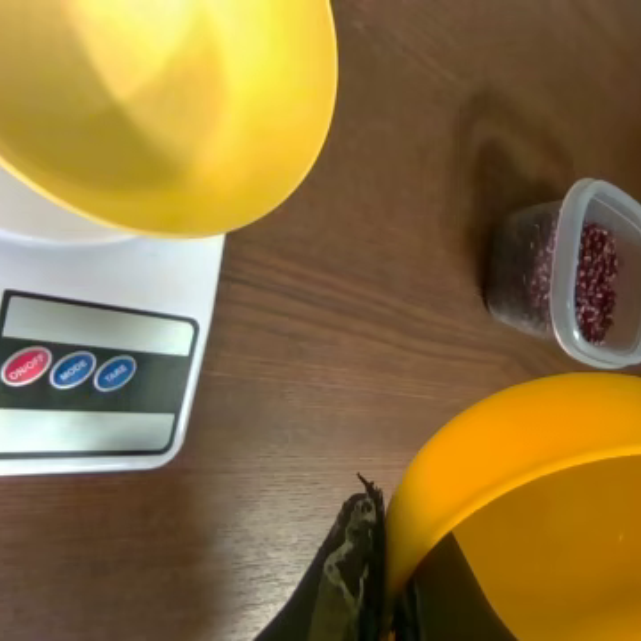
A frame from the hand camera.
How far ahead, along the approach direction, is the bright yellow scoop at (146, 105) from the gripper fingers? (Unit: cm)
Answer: 13.3
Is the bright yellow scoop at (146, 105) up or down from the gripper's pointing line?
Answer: up
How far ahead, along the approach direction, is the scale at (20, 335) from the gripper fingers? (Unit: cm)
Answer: 9.4
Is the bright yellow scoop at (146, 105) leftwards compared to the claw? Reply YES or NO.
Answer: YES
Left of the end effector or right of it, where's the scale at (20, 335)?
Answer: left
